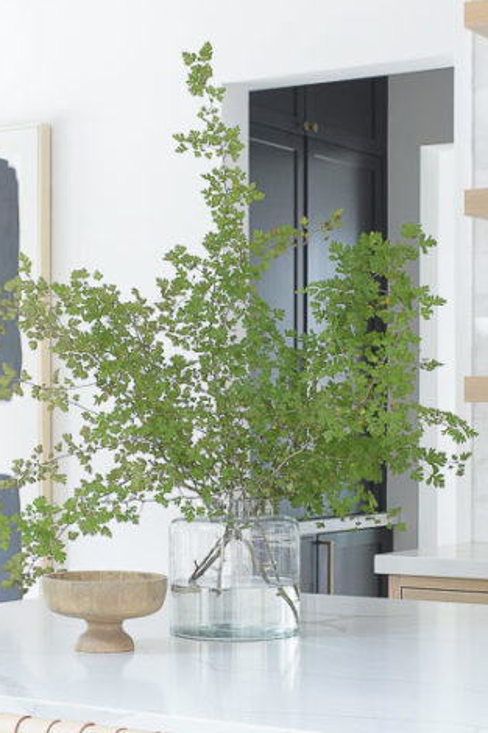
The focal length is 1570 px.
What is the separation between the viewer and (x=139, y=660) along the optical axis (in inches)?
90.4

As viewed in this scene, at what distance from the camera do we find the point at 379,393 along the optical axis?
250 cm

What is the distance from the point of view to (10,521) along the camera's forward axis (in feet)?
7.88

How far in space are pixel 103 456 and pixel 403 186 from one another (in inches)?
83.3

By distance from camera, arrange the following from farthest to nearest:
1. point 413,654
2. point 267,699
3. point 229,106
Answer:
point 229,106
point 413,654
point 267,699

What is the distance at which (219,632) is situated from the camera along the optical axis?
2.46 metres

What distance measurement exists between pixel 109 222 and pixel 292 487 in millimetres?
3109

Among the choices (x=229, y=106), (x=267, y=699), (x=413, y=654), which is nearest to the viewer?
(x=267, y=699)

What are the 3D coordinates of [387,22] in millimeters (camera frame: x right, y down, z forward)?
(442, -1056, 4927)

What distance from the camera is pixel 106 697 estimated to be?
6.51 feet

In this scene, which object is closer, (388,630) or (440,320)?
(388,630)

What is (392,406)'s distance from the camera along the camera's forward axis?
2.55 meters

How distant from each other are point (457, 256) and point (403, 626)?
228cm

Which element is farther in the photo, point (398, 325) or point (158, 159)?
point (158, 159)

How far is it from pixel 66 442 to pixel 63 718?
25.8 inches

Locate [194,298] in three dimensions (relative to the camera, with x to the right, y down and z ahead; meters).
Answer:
(-0.08, -0.11, 2.50)

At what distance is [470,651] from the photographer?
92.4 inches

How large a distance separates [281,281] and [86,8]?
1.19m

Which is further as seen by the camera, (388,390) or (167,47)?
(167,47)

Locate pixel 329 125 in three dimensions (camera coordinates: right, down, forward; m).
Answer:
(0.34, -0.94, 6.25)

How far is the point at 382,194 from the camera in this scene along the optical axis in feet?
22.1

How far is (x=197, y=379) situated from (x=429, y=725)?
2.88ft

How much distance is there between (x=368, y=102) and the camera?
261 inches
